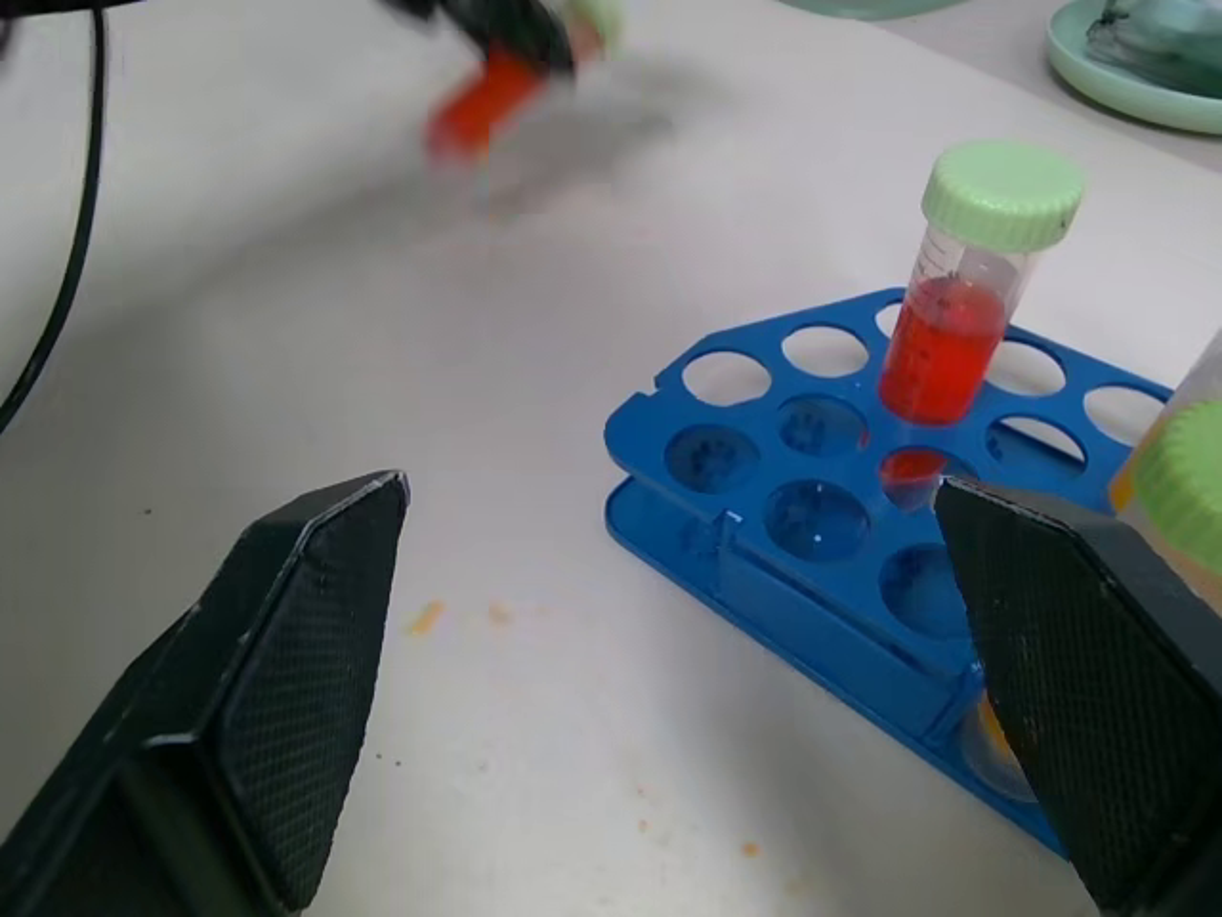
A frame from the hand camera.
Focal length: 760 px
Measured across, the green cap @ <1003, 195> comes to 33 millimeters.
